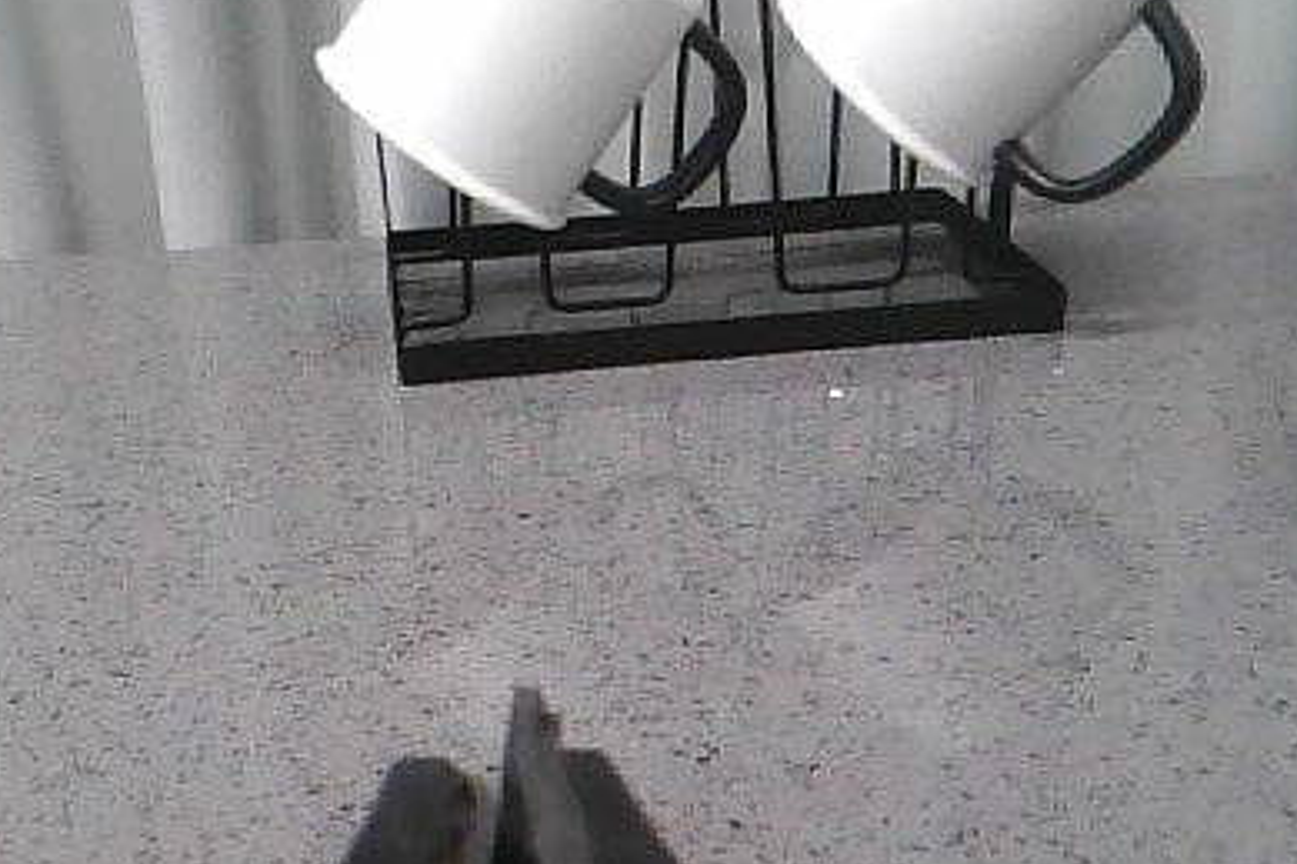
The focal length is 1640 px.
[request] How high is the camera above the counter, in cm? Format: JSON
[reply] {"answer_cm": 20.7}
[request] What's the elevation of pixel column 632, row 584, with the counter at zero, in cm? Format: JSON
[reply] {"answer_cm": 0.0}
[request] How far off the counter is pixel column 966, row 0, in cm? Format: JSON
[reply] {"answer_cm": 11.6}
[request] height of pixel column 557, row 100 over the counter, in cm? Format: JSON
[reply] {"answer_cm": 9.7}
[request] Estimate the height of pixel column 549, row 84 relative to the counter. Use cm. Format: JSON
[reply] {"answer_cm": 10.3}
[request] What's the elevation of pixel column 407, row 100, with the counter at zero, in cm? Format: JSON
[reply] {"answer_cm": 10.0}
